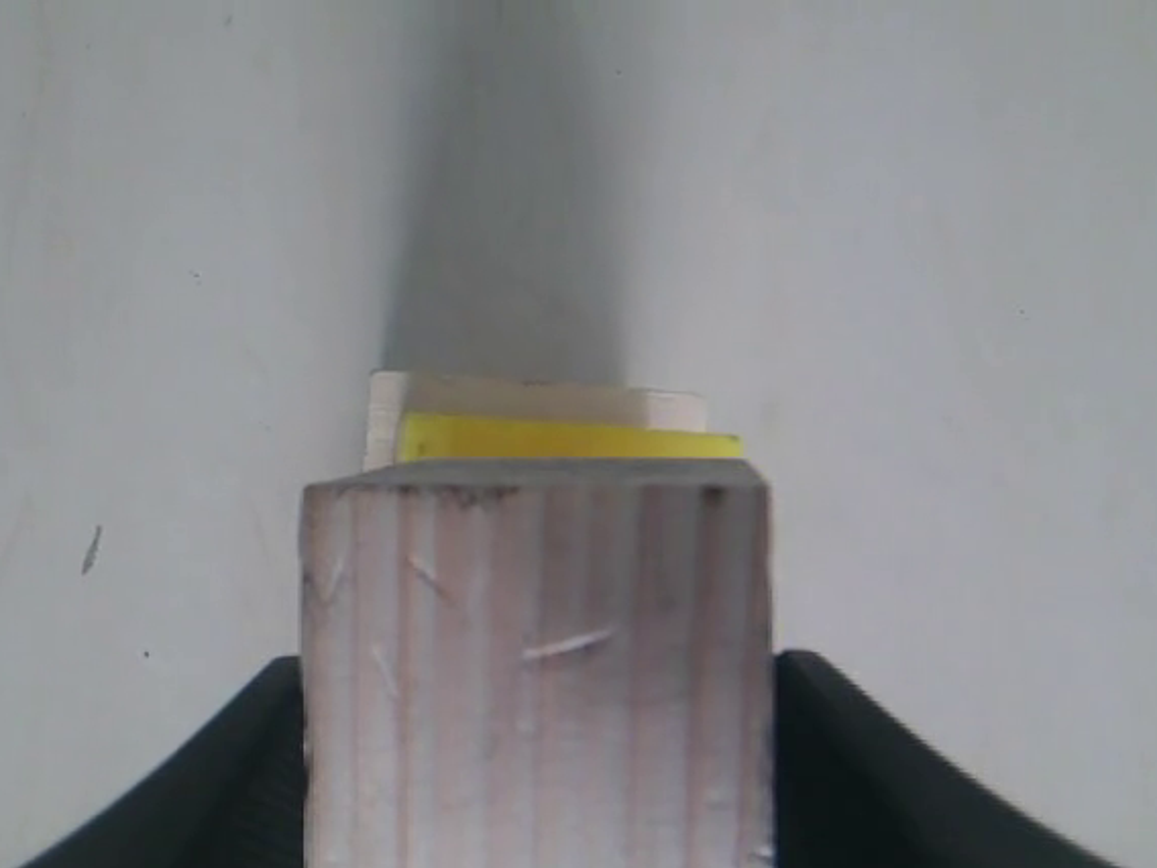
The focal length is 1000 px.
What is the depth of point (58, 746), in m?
0.289
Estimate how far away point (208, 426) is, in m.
0.300
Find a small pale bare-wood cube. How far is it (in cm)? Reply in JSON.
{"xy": [538, 657], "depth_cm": 10.3}
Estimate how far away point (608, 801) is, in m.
0.103
